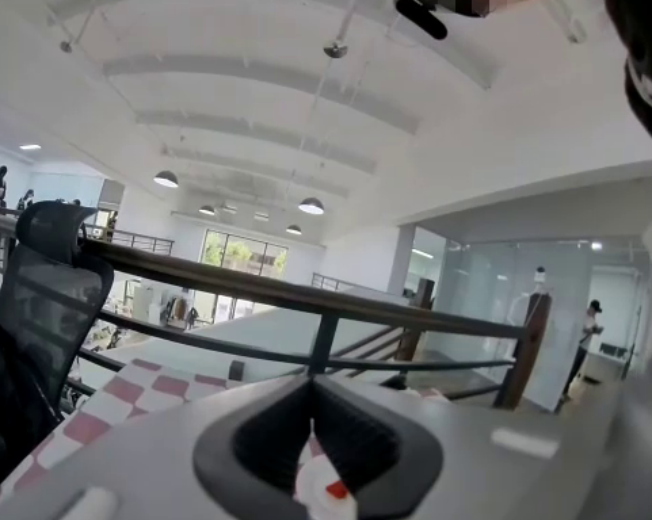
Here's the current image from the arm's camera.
Which one is deeper in the image, the point at column 254, row 247 or the point at column 368, row 140?
point at column 254, row 247

What's the z-distance of the point at column 256, row 106 from the camera (feet)? A rough figure will do. Just the number.
10

What distance separates the point at column 256, row 106 from the point at column 204, row 199 (feet)? A rough figure will do. Just the number.
11

